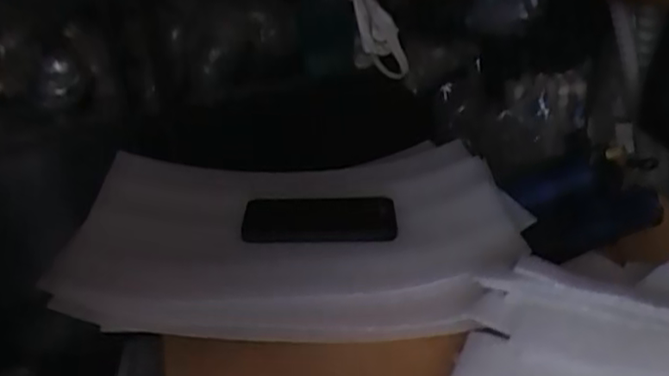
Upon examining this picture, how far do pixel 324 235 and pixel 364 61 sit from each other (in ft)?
2.55

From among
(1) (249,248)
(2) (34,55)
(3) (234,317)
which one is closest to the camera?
(3) (234,317)

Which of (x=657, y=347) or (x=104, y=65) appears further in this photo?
(x=104, y=65)

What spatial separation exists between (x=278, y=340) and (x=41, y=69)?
0.84 meters

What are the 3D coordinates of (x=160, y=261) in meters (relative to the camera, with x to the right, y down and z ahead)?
(-0.164, 0.069, 0.642)

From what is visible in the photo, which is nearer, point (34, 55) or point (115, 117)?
point (34, 55)

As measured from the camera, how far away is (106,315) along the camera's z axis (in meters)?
0.57

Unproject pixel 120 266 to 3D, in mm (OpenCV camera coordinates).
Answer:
(-196, 71, 622)

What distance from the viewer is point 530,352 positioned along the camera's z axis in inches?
19.27

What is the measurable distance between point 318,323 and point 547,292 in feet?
0.62

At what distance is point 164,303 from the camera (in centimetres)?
57.8

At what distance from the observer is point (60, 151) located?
4.387 feet

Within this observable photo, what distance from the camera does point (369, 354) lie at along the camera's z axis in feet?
1.84

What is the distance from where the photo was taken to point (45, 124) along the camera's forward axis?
1.28 metres

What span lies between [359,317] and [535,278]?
0.491 feet

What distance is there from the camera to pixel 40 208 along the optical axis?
1400 mm

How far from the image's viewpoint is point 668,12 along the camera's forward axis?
114.4 cm

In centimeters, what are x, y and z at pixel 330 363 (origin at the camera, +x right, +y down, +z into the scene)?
(-0.3, 14.3, 55.7)

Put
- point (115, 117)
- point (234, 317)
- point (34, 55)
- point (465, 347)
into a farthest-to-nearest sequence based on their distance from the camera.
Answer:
point (115, 117), point (34, 55), point (234, 317), point (465, 347)

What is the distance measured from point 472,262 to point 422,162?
0.726ft

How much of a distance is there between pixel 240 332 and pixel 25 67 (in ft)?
2.74

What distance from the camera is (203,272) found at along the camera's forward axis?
0.63 meters

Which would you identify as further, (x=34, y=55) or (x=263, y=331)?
(x=34, y=55)
